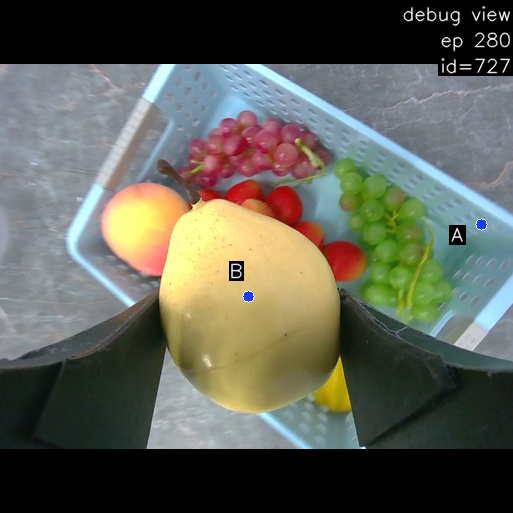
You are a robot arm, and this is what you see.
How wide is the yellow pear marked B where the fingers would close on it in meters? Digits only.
0.068

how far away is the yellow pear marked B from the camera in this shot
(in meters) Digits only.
0.103

